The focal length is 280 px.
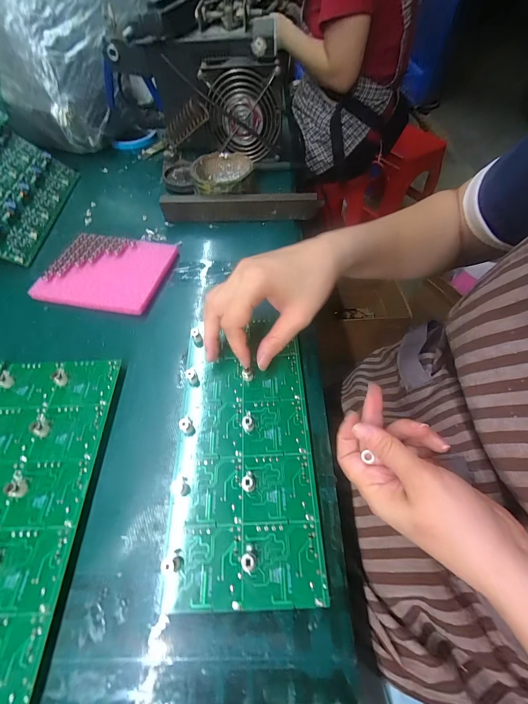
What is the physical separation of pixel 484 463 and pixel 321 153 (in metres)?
0.870

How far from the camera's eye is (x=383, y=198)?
121.0cm

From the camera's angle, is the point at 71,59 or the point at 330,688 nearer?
the point at 330,688

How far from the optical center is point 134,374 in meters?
0.274

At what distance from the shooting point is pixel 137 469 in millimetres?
225

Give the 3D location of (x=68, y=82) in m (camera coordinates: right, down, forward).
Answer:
(-0.294, -0.406, 0.423)

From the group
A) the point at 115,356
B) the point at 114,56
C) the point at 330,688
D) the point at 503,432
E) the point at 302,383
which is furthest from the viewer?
the point at 114,56

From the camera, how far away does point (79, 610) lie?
180 mm

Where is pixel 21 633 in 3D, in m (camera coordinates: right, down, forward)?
(-0.145, 0.168, 0.168)

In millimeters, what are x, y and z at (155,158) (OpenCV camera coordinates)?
(-191, -342, 498)

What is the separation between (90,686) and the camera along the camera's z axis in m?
0.162

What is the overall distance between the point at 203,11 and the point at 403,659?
761 mm

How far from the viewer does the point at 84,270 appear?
0.335 metres

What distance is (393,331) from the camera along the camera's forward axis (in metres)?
0.931

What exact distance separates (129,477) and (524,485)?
268mm

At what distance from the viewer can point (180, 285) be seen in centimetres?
33.9

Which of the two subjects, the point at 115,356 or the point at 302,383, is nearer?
the point at 302,383

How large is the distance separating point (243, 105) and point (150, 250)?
267 mm

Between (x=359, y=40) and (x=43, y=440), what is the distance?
0.964 m

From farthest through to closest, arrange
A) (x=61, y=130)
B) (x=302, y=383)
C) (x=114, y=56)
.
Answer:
(x=61, y=130) > (x=114, y=56) > (x=302, y=383)

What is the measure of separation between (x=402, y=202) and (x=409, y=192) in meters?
0.047

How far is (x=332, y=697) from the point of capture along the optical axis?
0.158m

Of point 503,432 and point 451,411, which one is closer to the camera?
point 503,432
